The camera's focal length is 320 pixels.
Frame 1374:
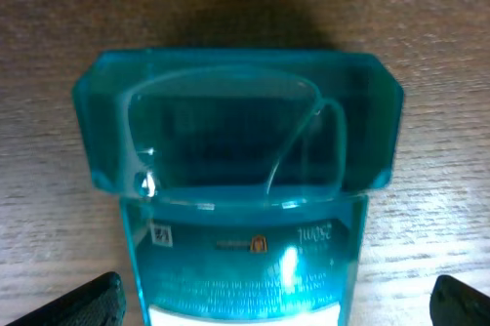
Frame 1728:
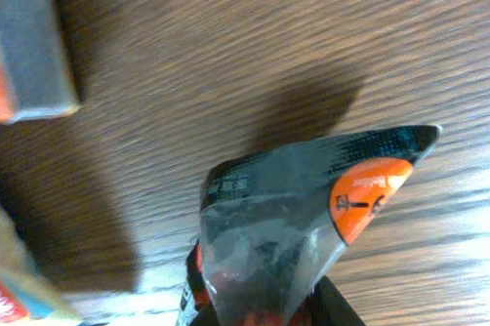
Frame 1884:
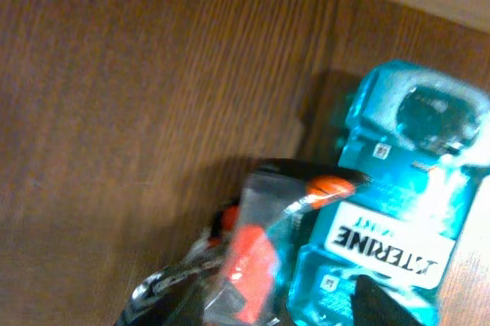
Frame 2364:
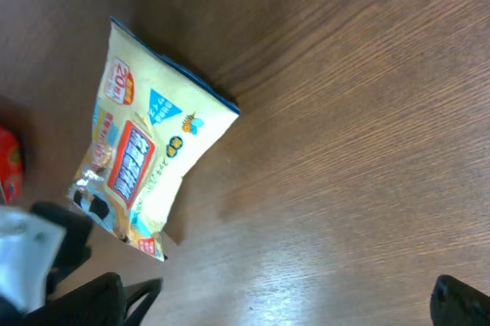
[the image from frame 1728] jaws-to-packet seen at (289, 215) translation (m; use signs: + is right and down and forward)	(+0.003, -0.035, -0.014)
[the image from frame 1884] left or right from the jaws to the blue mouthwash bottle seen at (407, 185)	right
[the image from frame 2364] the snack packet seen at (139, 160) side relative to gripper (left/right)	left
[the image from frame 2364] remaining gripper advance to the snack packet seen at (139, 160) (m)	0.205
